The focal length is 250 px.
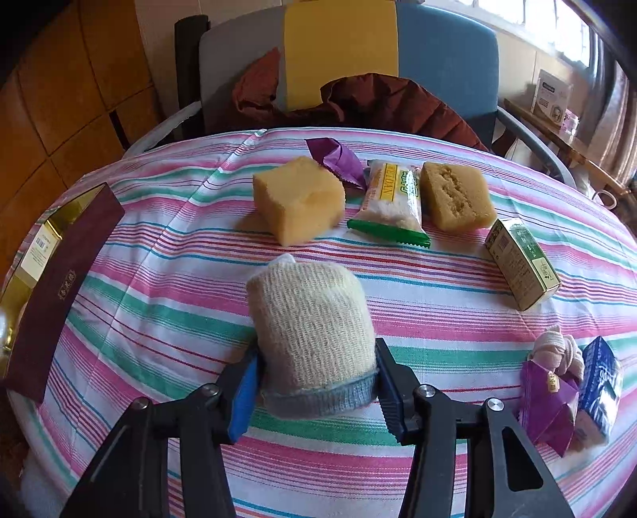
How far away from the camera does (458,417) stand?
0.203ft

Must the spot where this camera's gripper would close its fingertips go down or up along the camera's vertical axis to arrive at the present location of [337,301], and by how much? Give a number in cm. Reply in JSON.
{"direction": "up", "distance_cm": 2.7}

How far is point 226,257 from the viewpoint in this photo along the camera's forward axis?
0.174 m

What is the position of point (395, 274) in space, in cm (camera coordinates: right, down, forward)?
(5.3, -0.3, 15.9)

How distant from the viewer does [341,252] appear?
0.561ft

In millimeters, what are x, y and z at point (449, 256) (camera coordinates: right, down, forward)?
(100, -16, 166)

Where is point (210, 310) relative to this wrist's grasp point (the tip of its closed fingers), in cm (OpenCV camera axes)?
(-7.0, -1.5, 1.9)

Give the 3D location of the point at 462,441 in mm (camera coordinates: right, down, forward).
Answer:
(80, 89, 94)

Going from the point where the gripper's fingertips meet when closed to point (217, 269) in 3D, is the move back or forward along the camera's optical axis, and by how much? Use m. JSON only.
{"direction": "forward", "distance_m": 0.039}

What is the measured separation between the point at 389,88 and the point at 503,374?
0.500m

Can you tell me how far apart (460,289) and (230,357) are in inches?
6.16

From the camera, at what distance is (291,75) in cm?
61.6

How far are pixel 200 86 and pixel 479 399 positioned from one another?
3.837 ft

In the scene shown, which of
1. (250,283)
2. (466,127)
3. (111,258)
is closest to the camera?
(250,283)

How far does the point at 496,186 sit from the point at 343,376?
28.8 centimetres

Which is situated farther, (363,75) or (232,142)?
(363,75)

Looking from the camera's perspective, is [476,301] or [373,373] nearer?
[373,373]

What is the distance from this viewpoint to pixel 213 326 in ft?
0.463

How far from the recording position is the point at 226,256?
0.175 meters

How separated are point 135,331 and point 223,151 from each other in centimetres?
26.6

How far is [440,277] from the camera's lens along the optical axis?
0.157m

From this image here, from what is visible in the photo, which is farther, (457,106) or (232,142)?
(457,106)

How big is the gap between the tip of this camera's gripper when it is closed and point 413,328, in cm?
5.7

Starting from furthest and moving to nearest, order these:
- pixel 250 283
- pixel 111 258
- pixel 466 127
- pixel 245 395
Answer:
1. pixel 466 127
2. pixel 111 258
3. pixel 250 283
4. pixel 245 395

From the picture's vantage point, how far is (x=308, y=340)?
9.3 centimetres

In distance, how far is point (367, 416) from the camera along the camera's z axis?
0.357 feet

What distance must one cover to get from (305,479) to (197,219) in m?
0.223
